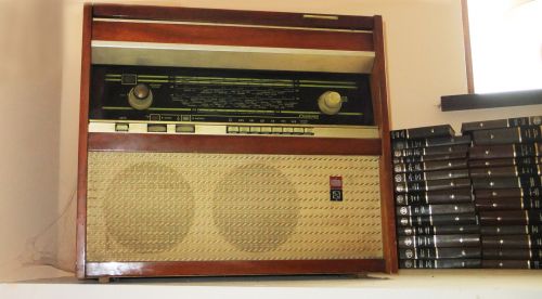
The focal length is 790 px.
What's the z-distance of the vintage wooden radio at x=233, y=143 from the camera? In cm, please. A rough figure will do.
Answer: 177 centimetres.
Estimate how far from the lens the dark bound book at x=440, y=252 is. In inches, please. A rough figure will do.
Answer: 76 inches.
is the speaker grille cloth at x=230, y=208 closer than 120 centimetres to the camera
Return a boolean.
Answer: False
